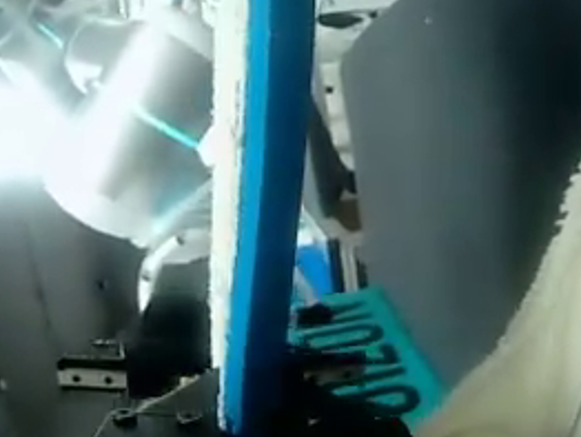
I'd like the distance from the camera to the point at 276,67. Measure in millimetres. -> Roughly 67 millimetres
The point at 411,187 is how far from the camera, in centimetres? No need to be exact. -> Roughly 45 centimetres
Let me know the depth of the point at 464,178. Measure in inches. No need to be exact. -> Roughly 13 inches
